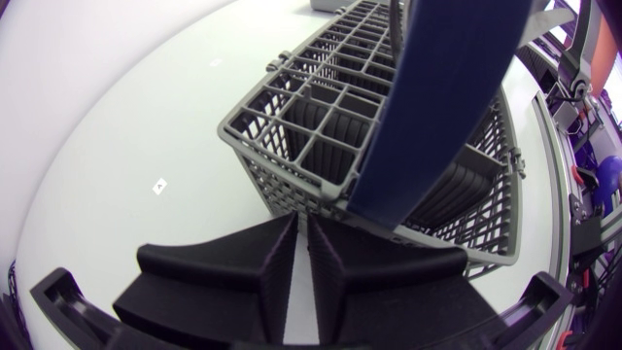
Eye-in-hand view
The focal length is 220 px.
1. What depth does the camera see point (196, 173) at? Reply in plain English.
Point (196, 173) sits 8.6 in from the camera.
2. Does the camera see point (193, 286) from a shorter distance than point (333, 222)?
yes
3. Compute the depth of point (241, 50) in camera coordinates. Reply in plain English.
In this image, the depth of point (241, 50) is roughly 13.9 in.
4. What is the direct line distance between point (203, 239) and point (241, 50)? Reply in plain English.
The distance from point (203, 239) to point (241, 50) is 12.7 in.
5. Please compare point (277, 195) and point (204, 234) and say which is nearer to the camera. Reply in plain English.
Measured from the camera, the closer of point (277, 195) and point (204, 234) is point (277, 195).
